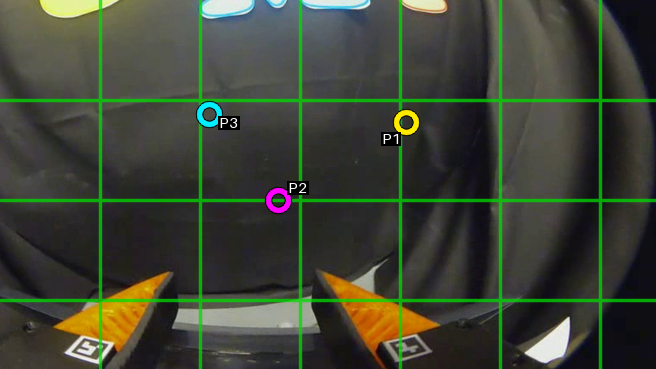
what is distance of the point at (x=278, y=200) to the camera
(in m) roughly 0.784 meters
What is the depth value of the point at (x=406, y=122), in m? roughly 0.778 meters
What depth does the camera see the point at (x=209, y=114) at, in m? roughly 0.582 meters
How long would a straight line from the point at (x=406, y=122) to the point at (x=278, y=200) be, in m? roughly 0.450 meters
